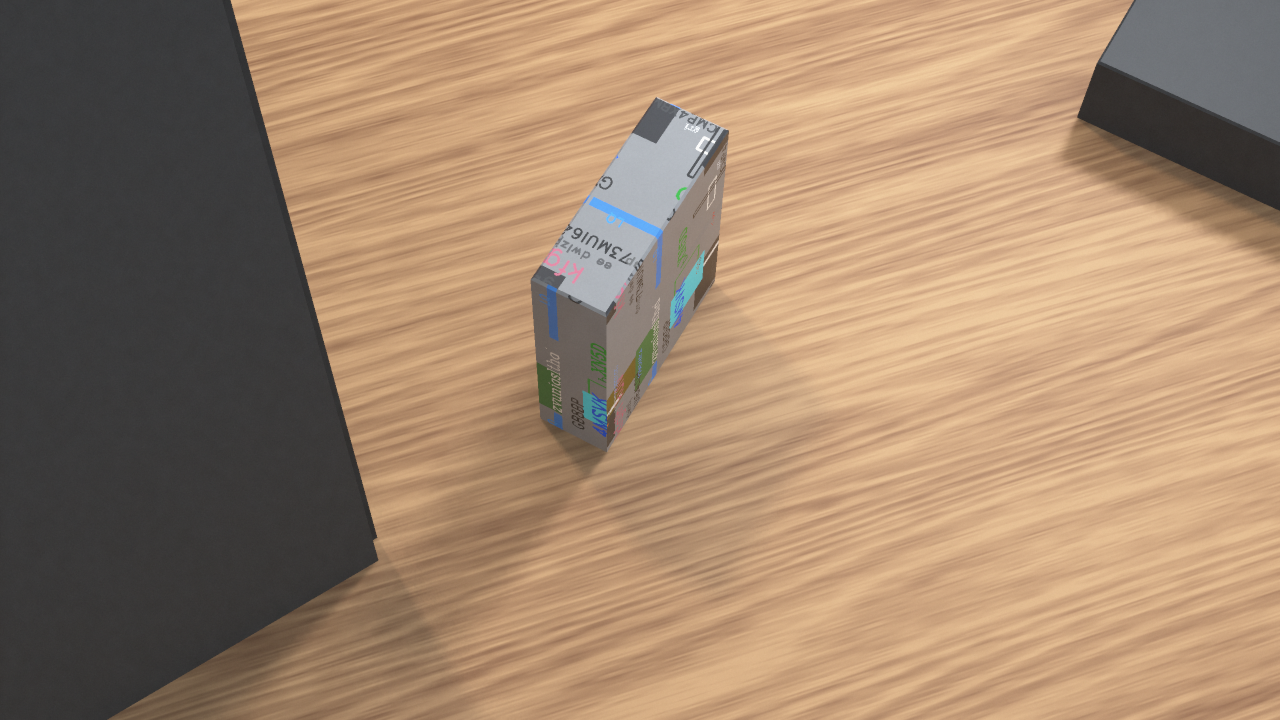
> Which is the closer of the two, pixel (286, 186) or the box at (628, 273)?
the box at (628, 273)
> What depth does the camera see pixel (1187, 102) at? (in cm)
63.2 centimeters
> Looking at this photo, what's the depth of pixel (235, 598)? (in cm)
54.7 centimeters
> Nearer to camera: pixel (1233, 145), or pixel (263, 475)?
pixel (263, 475)
